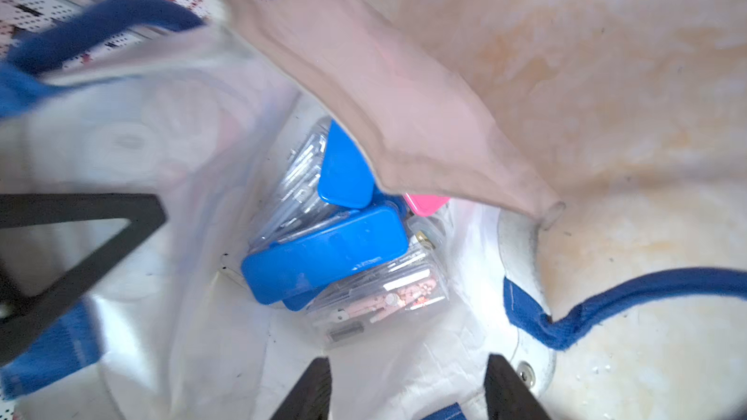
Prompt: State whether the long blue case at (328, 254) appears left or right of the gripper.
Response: The answer is left.

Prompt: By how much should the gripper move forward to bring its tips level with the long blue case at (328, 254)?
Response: Around 6.9 inches to go.

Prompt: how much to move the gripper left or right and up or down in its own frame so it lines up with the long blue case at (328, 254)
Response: It's 2.5 inches to the left and 3.2 inches down.

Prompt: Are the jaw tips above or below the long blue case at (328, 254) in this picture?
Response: In the picture, the jaw tips are below the long blue case at (328, 254).

